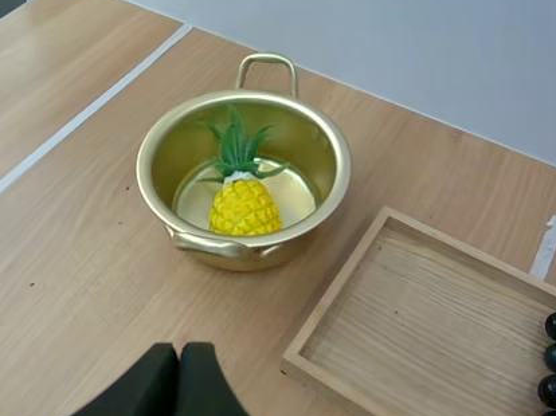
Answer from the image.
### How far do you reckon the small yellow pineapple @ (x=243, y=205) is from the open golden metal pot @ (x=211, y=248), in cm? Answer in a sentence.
The open golden metal pot @ (x=211, y=248) lies at a distance from the small yellow pineapple @ (x=243, y=205) of about 7.2 cm.

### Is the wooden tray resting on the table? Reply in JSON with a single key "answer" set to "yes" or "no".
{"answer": "yes"}

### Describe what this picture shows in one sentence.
A toy pineapple sits in a gold-colored metal pot on a wooden table, next to a shallow wooden tray with some round black objects at its edge.

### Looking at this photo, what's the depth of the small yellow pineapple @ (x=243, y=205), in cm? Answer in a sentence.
The small yellow pineapple @ (x=243, y=205) is at a depth of 39.3 cm.

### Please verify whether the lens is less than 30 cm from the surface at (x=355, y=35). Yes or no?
no

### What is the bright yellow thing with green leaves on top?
A toy pineapple

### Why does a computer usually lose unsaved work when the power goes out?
Unsaved work is held in RAM, which loses its contents without power.

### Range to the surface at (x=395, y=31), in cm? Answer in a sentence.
In camera coordinates, the surface at (x=395, y=31) has a depth of 49.2 cm.

